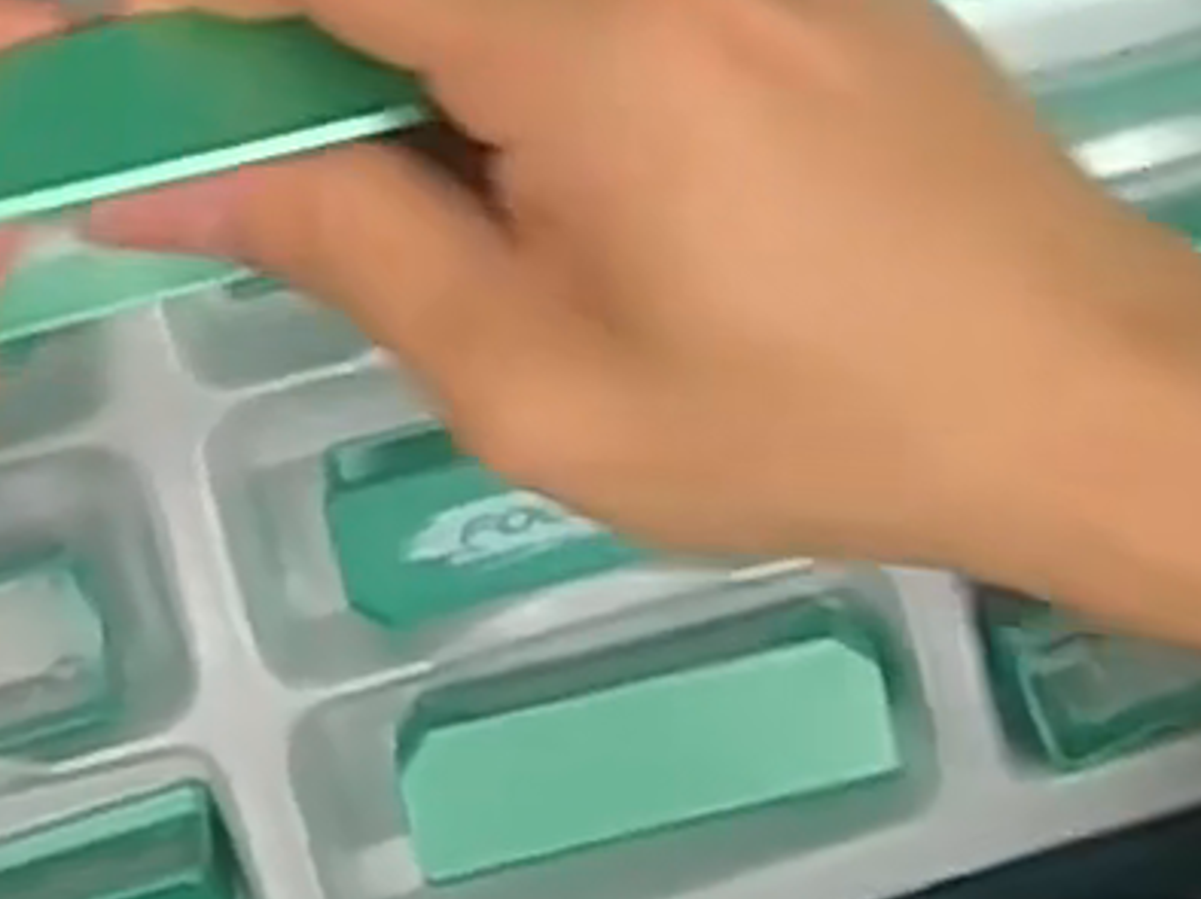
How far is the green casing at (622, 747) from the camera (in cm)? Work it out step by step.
Edges: (400, 800), (897, 684)
Actual size ~ 8.2 cm
Size in the image = sqrt((897 - 400)**2 + (800 - 684)**2) = 510 px
Focal length ~ 2140 px
Distance = focal length * actual size / size in the image = 2140 * 8.2 / 510 = 34.4 cm
